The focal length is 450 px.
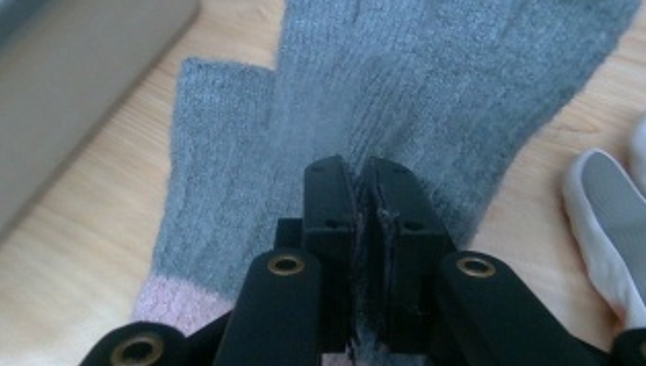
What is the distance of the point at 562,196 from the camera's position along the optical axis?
0.200 m

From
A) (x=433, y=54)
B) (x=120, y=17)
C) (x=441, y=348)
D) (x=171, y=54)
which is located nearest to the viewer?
(x=441, y=348)

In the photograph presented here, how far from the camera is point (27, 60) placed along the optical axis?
0.188 m

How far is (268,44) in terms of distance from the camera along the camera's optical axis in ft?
0.862

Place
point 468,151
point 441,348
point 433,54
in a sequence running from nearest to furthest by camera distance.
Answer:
point 441,348
point 468,151
point 433,54

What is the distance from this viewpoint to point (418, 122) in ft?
0.389

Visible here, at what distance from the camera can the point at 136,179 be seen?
0.748 ft

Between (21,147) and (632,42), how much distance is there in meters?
0.309

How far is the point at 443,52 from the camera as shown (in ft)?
0.436

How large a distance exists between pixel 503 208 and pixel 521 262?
0.97 inches

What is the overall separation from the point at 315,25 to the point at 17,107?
140 millimetres

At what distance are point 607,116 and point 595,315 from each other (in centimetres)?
9.7

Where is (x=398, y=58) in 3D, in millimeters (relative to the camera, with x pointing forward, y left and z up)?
(135, -23, 38)

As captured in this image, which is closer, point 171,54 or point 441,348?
point 441,348

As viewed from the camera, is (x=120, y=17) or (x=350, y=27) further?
(x=120, y=17)

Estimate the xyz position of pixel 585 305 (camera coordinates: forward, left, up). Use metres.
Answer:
(0.178, -0.103, -0.048)

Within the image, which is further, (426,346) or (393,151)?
(393,151)

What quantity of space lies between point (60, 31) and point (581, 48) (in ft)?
0.673

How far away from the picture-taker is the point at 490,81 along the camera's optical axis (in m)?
0.124

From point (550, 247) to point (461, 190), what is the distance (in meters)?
0.106

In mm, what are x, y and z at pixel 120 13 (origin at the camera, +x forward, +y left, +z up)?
(222, 103, 86)

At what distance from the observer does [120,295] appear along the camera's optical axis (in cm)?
20.0

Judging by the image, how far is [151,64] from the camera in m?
0.260
